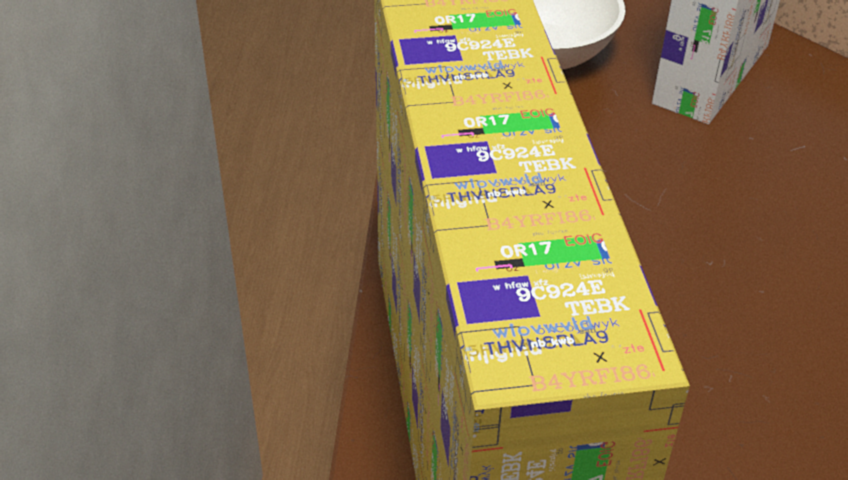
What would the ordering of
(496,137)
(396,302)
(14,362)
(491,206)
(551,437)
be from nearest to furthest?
(551,437), (491,206), (496,137), (396,302), (14,362)

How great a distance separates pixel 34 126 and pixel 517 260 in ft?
1.354

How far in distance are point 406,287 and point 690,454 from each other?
0.142 meters

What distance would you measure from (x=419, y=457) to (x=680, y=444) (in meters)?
0.114

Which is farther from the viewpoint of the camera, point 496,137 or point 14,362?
point 14,362

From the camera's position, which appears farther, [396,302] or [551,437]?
[396,302]

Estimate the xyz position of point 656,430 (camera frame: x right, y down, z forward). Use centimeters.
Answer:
(6.1, 5.0, 30.3)

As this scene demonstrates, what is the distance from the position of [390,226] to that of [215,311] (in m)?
0.706

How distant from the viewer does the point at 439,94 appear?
37.7 centimetres

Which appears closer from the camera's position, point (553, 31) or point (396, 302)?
point (396, 302)

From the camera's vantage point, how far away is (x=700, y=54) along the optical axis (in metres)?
0.603

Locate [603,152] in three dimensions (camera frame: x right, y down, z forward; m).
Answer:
(0.095, -0.047, 0.609)

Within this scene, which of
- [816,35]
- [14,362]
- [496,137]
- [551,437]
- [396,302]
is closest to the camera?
[551,437]

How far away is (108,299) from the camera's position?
79.8cm

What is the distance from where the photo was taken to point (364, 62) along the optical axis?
7.030 feet

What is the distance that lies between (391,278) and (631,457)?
0.632 ft

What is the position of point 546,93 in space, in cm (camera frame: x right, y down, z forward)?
(4.1, -4.8, 37.9)

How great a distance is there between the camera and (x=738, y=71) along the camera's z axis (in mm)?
639

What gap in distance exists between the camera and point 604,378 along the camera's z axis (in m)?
0.292

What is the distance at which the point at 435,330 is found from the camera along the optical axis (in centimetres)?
34.9

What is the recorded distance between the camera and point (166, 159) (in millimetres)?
926

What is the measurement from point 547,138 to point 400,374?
0.159 m

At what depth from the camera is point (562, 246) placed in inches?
12.84
